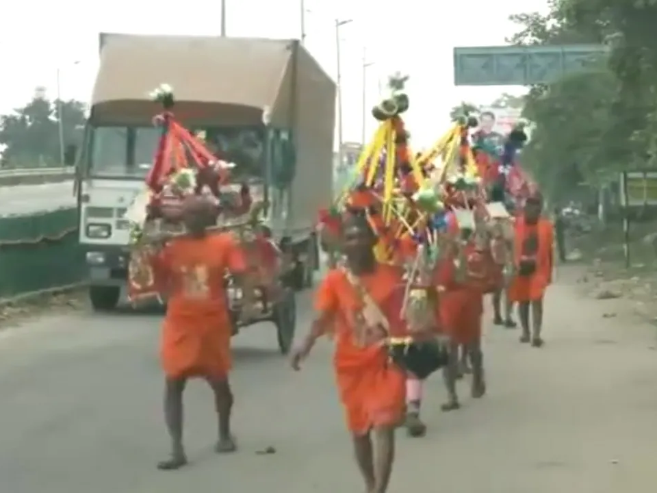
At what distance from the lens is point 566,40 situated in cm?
5332

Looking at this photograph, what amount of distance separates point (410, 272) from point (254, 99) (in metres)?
13.8

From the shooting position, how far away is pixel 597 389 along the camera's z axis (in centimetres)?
1462

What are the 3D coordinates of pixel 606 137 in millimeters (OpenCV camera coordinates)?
(6196, -2431, 38640)

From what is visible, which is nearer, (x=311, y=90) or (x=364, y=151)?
(x=364, y=151)

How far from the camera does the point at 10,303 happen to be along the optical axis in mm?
22799

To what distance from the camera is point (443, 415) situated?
506 inches

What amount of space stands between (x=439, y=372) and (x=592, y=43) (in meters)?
31.2

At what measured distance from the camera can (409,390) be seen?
1178 centimetres

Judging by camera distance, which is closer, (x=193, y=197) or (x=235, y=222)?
(x=193, y=197)

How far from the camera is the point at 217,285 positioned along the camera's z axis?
10381 millimetres

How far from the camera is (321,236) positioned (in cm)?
1246

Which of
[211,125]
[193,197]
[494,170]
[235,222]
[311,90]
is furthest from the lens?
[311,90]

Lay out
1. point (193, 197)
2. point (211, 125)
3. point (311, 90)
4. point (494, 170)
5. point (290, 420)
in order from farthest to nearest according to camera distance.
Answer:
point (311, 90), point (211, 125), point (494, 170), point (290, 420), point (193, 197)

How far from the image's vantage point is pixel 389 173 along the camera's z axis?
12.7 m

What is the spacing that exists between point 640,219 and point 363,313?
112ft

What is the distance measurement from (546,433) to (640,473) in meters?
1.81

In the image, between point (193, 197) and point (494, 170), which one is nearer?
point (193, 197)

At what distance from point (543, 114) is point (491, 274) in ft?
110

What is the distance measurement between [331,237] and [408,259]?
1.55 meters

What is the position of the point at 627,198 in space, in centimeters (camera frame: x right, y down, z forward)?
(601, -97, 3492)

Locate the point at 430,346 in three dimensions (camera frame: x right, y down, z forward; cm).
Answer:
(53, 52, 902)

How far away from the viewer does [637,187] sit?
114 ft
